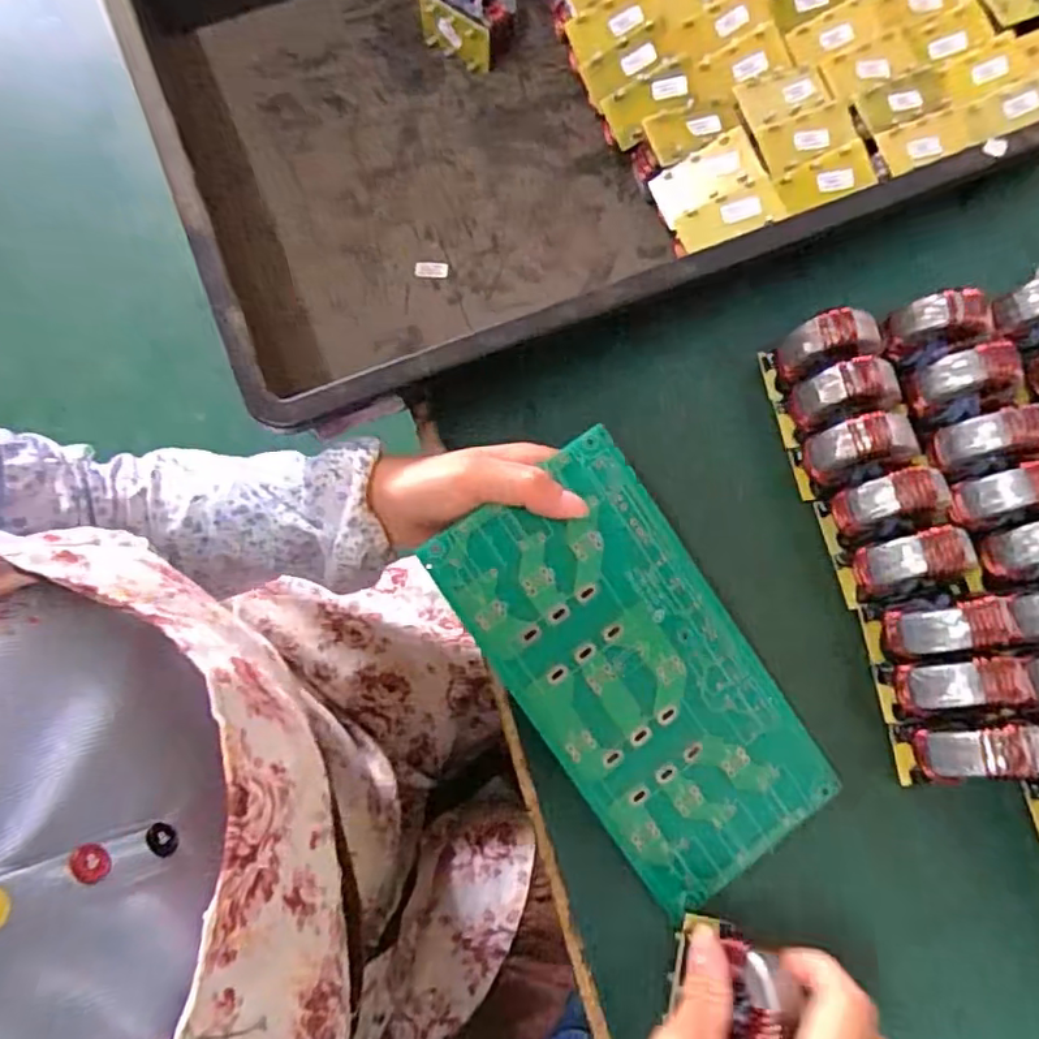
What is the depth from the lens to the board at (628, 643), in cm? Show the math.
Edges: (492, 509), (740, 876)
True size across the line of sight ≈ 22.5 cm
Apparent size = √((740 − 492)² + (876 − 509)²) = 443 px
Focal length ≈ 730 px
Distance from the camera = focal length × true size ÷ apparent size = 730 × 22.5 ÷ 443 = 37.1 cm
